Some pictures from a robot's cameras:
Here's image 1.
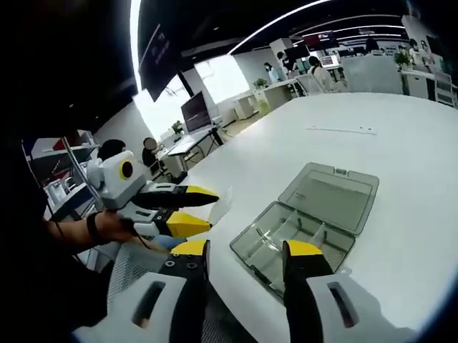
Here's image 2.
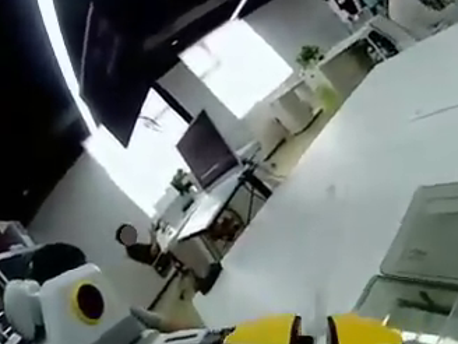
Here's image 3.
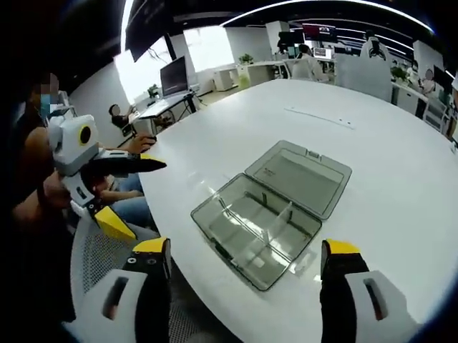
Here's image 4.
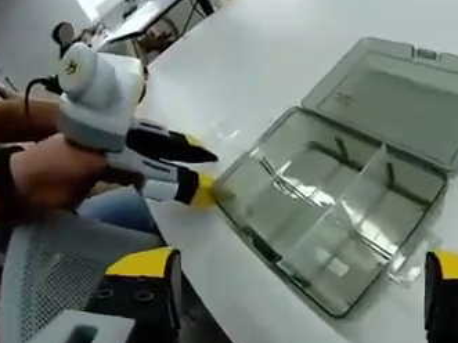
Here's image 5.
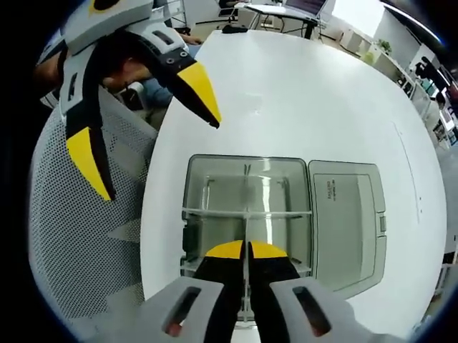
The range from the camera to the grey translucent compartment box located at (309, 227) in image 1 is 22.0 cm.
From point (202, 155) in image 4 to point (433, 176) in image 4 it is 24.6 cm.
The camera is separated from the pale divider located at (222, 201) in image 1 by 18.2 cm.
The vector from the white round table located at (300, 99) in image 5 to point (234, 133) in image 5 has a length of 14.8 cm.
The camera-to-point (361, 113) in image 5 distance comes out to 24.4 cm.
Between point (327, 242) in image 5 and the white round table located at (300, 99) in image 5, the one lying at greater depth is the white round table located at (300, 99) in image 5.
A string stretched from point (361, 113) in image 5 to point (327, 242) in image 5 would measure 31.0 cm.
